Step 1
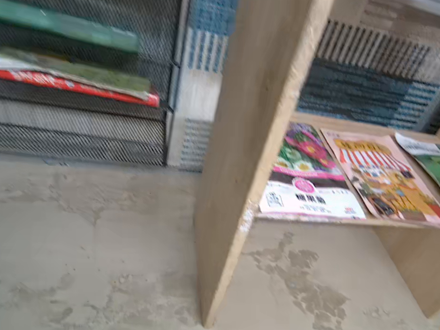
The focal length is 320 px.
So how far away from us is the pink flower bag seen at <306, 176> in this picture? Around 33.3 cm
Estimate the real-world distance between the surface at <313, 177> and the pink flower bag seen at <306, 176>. Around 0.9 cm
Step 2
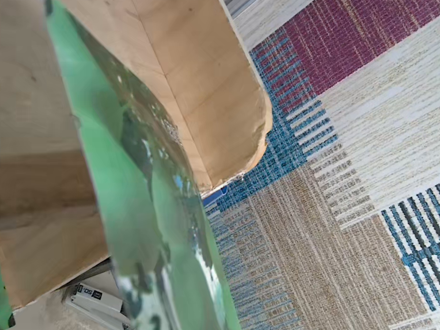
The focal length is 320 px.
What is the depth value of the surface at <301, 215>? Around 53.0 cm
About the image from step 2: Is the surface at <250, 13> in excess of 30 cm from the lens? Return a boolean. True
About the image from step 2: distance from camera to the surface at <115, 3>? Around 20.7 cm
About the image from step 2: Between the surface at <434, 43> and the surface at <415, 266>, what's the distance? Around 30.3 cm
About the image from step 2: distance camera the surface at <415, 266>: Around 44.6 cm
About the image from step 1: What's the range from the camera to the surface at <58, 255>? Around 45.5 cm
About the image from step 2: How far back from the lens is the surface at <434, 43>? Around 44.9 cm
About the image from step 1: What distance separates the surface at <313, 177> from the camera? Around 33.4 cm
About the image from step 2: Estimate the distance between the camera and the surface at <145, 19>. Around 22.8 cm
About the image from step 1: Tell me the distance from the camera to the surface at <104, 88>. Around 42.0 cm
